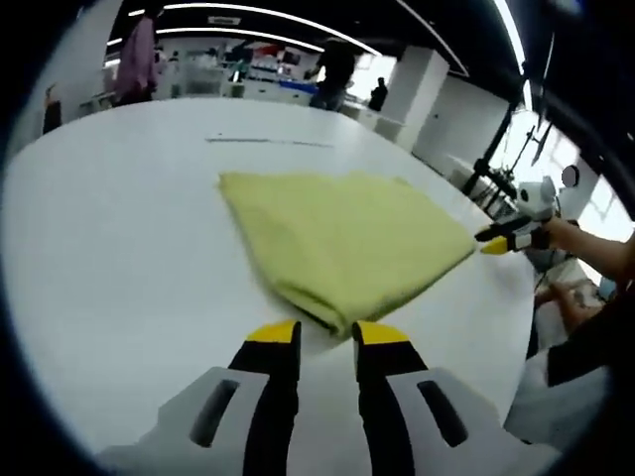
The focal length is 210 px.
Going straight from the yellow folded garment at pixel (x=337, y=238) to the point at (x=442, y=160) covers 506 centimetres.
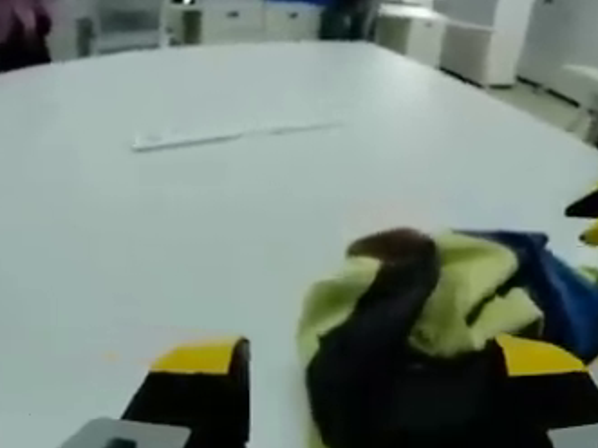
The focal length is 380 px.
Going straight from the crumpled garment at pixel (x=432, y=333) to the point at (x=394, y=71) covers 76 centimetres.
